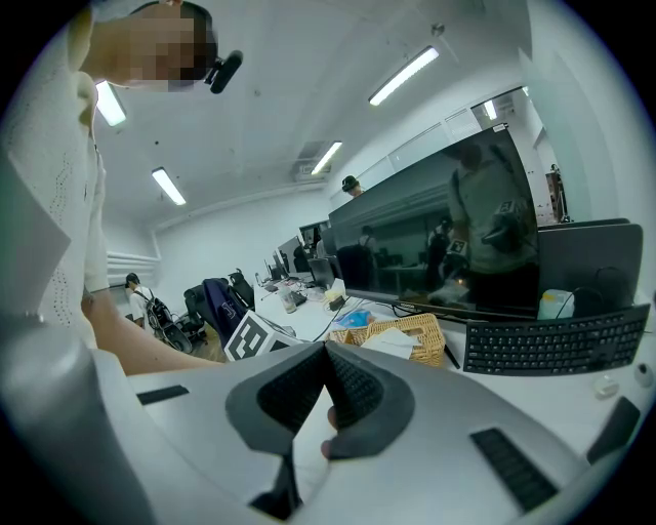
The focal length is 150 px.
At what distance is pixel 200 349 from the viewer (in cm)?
233.9

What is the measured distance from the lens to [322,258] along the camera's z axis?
3.500 ft

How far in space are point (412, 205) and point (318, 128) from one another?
3641 mm

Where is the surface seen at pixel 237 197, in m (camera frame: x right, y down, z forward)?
(-2.224, -1.668, 3.319)

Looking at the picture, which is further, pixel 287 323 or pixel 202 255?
pixel 202 255

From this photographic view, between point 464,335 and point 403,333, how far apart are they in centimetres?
22.0

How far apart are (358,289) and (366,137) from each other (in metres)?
3.460

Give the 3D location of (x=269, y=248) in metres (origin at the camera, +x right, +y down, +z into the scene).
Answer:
(-1.501, -0.418, 3.813)

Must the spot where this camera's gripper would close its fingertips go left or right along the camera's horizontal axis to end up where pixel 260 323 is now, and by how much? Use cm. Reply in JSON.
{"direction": "left", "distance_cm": 6.9}

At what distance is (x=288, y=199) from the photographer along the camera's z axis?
13.342 feet

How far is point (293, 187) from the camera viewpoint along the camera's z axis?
3888 millimetres

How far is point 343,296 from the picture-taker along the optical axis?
84.3 cm

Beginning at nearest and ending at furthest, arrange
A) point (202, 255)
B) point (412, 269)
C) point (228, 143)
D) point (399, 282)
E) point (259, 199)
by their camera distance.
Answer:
1. point (412, 269)
2. point (399, 282)
3. point (228, 143)
4. point (202, 255)
5. point (259, 199)

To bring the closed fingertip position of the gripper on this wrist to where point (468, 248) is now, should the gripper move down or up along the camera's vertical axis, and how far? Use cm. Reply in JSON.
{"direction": "up", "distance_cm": 8.5}

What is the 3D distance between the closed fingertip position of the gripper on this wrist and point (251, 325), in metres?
0.103

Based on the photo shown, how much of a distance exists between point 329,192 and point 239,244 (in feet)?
9.616

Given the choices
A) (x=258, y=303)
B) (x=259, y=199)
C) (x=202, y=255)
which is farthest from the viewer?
(x=259, y=199)

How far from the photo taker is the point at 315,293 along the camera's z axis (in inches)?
45.64

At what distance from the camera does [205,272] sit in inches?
123.02

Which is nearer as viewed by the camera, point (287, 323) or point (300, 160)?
point (287, 323)

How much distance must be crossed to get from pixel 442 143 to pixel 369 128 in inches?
58.66

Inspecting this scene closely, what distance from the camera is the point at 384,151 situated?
248.9 cm

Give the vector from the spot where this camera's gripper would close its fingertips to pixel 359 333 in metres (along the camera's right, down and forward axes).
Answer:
(0.102, 0.153, 0.329)

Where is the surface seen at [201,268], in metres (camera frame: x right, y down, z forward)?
(-3.005, 0.076, 3.086)

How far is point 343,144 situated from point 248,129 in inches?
84.24

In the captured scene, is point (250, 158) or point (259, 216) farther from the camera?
point (259, 216)

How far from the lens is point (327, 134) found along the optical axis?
2953 millimetres
